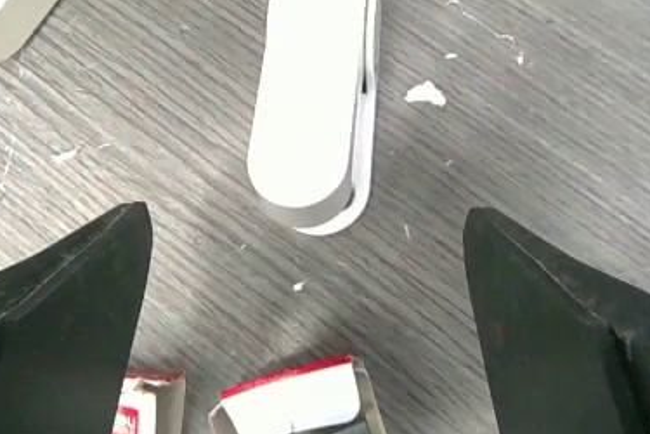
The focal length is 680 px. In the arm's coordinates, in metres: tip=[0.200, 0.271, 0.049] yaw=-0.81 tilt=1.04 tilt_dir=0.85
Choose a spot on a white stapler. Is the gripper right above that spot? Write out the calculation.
White stapler: pixel (311, 150)
Going straight down, the gripper lands at: (304, 221)
Gap right in the image ~ 0.002 m
Gap up in the image ~ 0.016 m
Image right, in the arm's axes = (cos(yaw), sin(yaw)) = (cos(-0.81), sin(-0.81)) = (0.689, -0.724)
Image up, in the arm's axes = (-sin(yaw), cos(yaw)) = (0.724, 0.689)
Move = gap right * image right + gap up * image up = 0.002 * (0.689, -0.724) + 0.016 * (0.724, 0.689) = (0.013, 0.010) m
Target = tip + move = (0.200, 0.271) + (0.013, 0.010) = (0.213, 0.281) m
Length of the move = sqrt(0.013**2 + 0.010**2) = 0.016 m
Lined up (within 0.02 m)? 0.016 < 0.02, so yes
